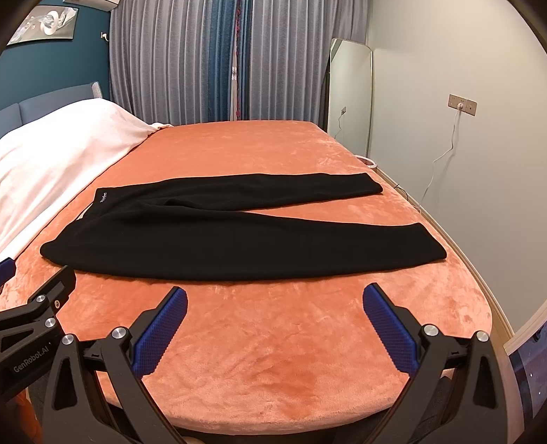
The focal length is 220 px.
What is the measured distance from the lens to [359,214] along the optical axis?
1.575ft

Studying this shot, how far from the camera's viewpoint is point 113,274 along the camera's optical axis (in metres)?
0.29

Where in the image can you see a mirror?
(348, 97)

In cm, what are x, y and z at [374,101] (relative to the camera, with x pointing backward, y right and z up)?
(-183.1, 105.2, 126.2)

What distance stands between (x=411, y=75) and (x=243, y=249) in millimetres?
1879

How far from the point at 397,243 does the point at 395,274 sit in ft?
0.26

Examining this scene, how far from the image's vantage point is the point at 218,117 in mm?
1947

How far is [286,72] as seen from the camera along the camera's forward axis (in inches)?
67.88

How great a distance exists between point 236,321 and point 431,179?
1.57 m

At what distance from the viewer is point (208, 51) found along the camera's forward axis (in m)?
1.54

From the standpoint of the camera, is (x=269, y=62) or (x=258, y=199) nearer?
(x=258, y=199)

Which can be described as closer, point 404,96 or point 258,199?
point 258,199

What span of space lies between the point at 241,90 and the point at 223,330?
212.7 cm

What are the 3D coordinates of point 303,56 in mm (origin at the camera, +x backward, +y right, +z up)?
(-1621, 290, 1607)

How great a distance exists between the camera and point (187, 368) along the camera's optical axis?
0.20 m

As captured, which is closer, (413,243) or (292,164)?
(413,243)

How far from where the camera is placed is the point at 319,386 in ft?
0.60

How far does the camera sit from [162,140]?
3.680 feet
